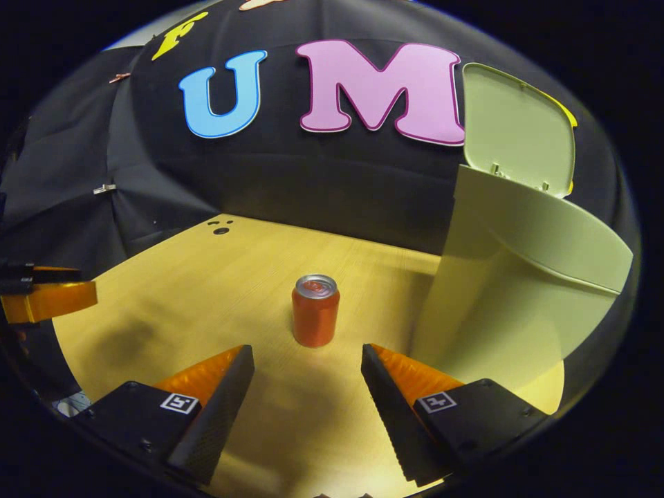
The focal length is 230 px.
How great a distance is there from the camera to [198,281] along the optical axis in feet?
1.428

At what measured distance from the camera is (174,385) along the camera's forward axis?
0.067 metres

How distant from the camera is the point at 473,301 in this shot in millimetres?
142

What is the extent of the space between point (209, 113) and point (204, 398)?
70.4 centimetres

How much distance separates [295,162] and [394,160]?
24.7cm

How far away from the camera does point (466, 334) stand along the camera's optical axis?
0.146 meters

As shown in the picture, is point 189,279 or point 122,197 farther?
point 122,197

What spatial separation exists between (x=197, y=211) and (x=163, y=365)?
0.720 m

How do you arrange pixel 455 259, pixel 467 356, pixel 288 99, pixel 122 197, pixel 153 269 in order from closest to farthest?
pixel 467 356 < pixel 455 259 < pixel 288 99 < pixel 153 269 < pixel 122 197

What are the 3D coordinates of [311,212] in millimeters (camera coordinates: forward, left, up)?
(645, 59, 122)

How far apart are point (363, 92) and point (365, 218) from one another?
0.366 m

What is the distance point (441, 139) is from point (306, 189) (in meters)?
0.381

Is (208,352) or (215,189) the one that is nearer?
(208,352)

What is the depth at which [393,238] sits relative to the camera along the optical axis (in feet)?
1.976

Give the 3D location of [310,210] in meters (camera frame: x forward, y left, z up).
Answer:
(0.639, 0.060, 0.128)

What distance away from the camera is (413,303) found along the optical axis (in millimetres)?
414

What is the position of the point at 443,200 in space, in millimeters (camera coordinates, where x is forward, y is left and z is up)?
(460, -263, 127)

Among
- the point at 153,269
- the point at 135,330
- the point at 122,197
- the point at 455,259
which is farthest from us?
the point at 122,197

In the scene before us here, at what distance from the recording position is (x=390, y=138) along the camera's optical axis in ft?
1.332

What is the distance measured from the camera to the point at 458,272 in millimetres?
195

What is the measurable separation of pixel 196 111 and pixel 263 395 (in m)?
0.788

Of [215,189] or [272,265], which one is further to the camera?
[215,189]

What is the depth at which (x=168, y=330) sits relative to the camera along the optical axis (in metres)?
0.292
